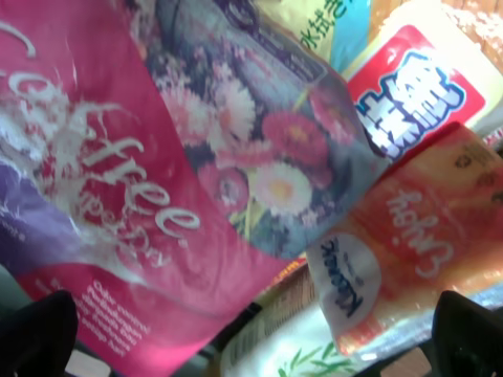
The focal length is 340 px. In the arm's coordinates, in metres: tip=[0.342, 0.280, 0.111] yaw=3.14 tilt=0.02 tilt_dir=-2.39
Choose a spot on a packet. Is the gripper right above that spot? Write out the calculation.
Packet: pixel (451, 228)
Spot straight below the gripper: (245, 304)
Offset right in the picture: about 0.063 m
Offset up in the picture: about 0.017 m
Picture right, in the arm's axes = (cos(yaw), sin(yaw)) = (cos(3.14), sin(3.14)) = (-1.000, 0.002)
Picture up, in the arm's axes = (-sin(yaw), cos(yaw)) = (-0.002, -1.000)
Move = offset right * picture right + offset up * picture up = 0.063 * (-1.000, 0.002) + 0.017 * (-0.002, -1.000) = (-0.063, -0.017) m
Goal = tip + move = (0.342, 0.280) + (-0.063, -0.017) = (0.279, 0.263) m
Distance to move = sqrt((-0.063)^2 + (-0.017)^2) = 0.065 m
Lined up (within 0.02 m)? 0.065 >= 0.02, so no
